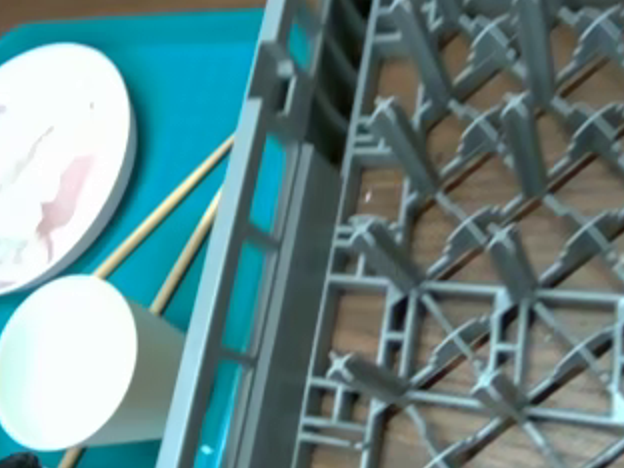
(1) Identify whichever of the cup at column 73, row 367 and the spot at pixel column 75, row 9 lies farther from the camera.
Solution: spot at pixel column 75, row 9
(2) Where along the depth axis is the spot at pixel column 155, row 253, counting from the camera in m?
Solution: 0.398
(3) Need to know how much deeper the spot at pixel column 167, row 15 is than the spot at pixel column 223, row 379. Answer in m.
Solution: 0.105
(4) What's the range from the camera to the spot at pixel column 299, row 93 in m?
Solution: 0.309
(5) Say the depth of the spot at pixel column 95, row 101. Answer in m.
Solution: 0.455
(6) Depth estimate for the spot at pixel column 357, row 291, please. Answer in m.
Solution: 0.333
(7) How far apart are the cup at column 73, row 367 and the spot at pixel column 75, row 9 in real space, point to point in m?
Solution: 0.341
